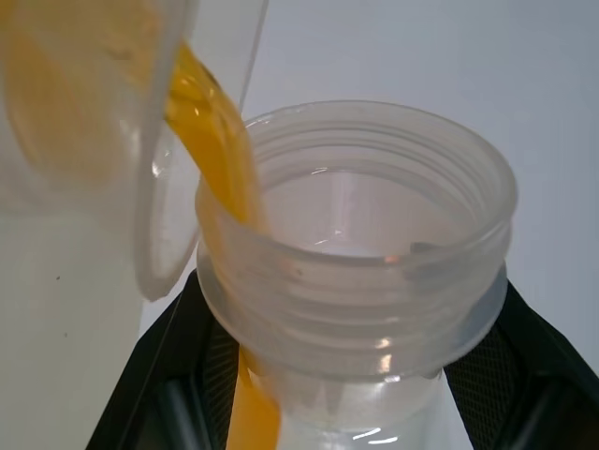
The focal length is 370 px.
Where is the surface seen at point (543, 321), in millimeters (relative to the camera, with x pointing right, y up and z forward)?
(47, -18, 70)

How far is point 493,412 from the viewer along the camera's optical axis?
0.067m

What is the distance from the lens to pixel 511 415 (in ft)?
0.211

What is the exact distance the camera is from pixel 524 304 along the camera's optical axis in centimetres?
7.1

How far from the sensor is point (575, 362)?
6.2cm

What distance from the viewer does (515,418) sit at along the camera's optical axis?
64 millimetres

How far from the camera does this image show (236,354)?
72 mm

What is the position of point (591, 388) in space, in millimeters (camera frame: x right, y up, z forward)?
(48, -27, 60)

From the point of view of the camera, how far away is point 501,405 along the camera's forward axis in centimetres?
6.6

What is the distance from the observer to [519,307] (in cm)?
7.0

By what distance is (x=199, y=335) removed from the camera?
0.064 m
